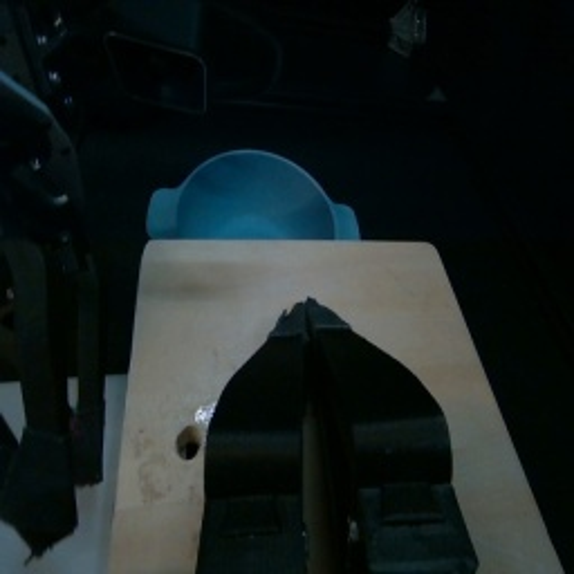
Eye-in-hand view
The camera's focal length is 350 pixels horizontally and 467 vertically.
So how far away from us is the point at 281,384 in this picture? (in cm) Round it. 9
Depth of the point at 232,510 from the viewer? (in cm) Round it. 7
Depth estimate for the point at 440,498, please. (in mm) 69
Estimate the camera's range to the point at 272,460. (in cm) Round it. 7
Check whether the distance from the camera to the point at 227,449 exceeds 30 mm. yep
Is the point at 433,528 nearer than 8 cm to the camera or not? yep
